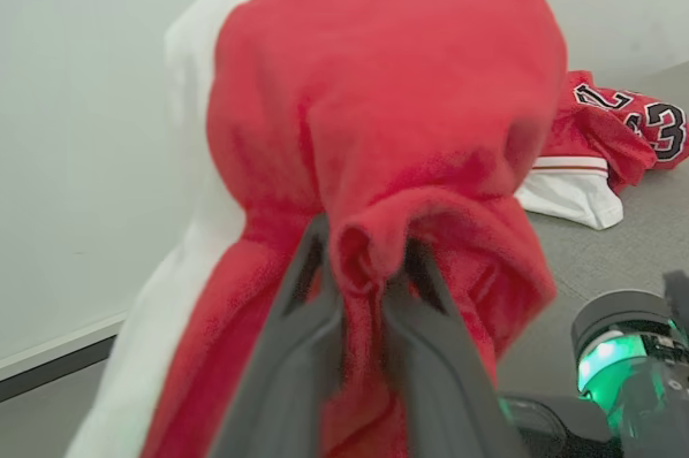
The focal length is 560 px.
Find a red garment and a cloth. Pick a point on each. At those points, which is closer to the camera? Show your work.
Red garment: at (386, 92), depth: about 10.0 cm
Cloth: at (621, 135), depth: about 55.0 cm
Compare the depths: 10.0 < 55.0
Closer to the camera: red garment
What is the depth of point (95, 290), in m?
0.789
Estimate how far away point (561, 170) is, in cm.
57.3
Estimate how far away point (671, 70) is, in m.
0.857
